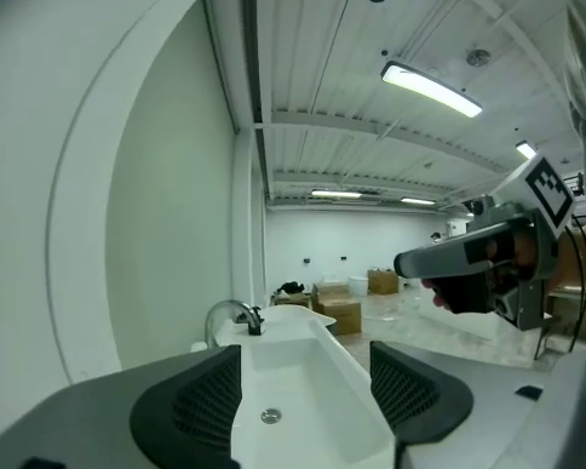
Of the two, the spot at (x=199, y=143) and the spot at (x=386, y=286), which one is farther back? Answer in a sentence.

The spot at (x=386, y=286) is further.

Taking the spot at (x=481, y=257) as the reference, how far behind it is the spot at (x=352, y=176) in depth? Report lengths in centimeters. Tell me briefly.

Around 393.2 centimetres deeper.

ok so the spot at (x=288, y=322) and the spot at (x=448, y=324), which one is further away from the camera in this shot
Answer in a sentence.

The spot at (x=448, y=324), it's more distant.

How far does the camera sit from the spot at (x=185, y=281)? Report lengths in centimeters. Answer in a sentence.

It's roughly 77.5 centimetres from the lens.

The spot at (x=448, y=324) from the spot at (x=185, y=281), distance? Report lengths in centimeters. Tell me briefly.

approx 339.7 centimetres

